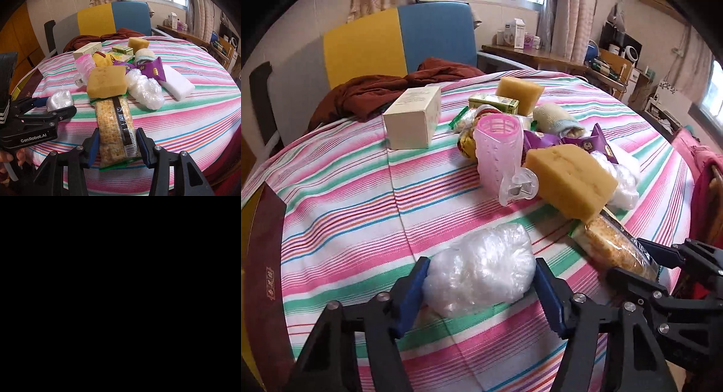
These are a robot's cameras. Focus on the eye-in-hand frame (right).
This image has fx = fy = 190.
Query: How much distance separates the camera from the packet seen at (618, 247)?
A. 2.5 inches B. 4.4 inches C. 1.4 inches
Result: B
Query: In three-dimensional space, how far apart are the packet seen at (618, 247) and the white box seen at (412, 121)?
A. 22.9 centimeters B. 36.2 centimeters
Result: A
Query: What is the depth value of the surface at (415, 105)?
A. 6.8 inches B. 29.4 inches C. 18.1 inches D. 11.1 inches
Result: A
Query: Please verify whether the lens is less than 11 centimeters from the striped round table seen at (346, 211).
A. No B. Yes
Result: A
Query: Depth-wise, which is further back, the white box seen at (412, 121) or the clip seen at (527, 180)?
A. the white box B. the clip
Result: A
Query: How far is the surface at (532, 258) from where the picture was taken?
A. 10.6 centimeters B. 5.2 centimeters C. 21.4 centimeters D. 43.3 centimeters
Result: A
